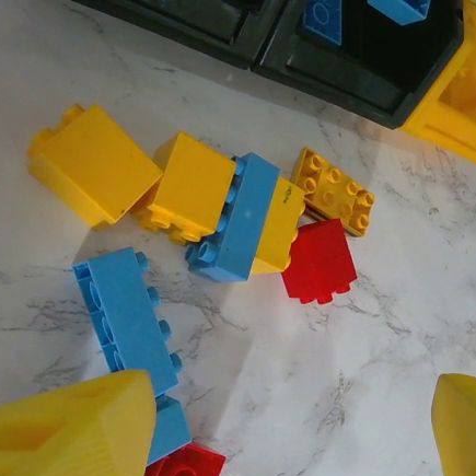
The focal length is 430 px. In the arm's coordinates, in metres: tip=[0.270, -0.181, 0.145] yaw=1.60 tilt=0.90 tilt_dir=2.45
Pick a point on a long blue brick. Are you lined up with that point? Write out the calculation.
Long blue brick: pixel (122, 317)
Where the gripper would land if lowered vertically: (134, 353)
Offset right in the image: about -0.006 m
Offset up in the image: about 0.015 m
Image right, in the arm's axes = (cos(yaw), sin(yaw)) = (cos(1.60), sin(1.60)) = (-0.029, 1.000)
Image up, in the arm's axes = (-sin(yaw), cos(yaw)) = (-1.000, -0.029)
Move = offset right * image right + offset up * image up = -0.006 * (-0.029, 1.000) + 0.015 * (-1.000, -0.029) = (-0.015, -0.006) m
New position = tip + move = (0.270, -0.181) + (-0.015, -0.006) = (0.255, -0.187) m
Distance to move = sqrt((-0.015)^2 + (-0.006)^2) = 0.016 m
Lined up (within 0.02 m)? 0.016 < 0.02, so yes
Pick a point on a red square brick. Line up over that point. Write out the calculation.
Red square brick: pixel (320, 260)
Where the gripper would land if lowered vertically: (134, 353)
Offset right in the image: about 0.099 m
Offset up in the image: about 0.046 m
Image right, in the arm's axes = (cos(yaw), sin(yaw)) = (cos(1.60), sin(1.60)) = (-0.029, 1.000)
Image up, in the arm's axes = (-sin(yaw), cos(yaw)) = (-1.000, -0.029)
Move = offset right * image right + offset up * image up = 0.099 * (-0.029, 1.000) + 0.046 * (-1.000, -0.029) = (-0.049, 0.098) m
New position = tip + move = (0.270, -0.181) + (-0.049, 0.098) = (0.221, -0.083) m
Distance to move = sqrt((-0.049)^2 + 0.098^2) = 0.110 m
Lined up before the move (within 0.02 m)? 0.110 >= 0.02, so no
